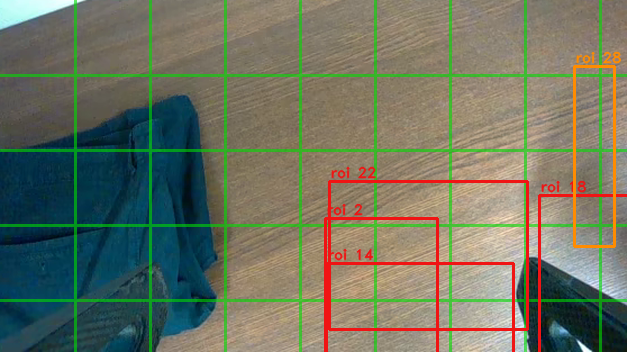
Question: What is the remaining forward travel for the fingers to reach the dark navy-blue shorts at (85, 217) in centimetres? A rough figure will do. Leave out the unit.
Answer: 24

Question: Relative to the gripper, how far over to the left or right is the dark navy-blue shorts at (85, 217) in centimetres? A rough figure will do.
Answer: left 27

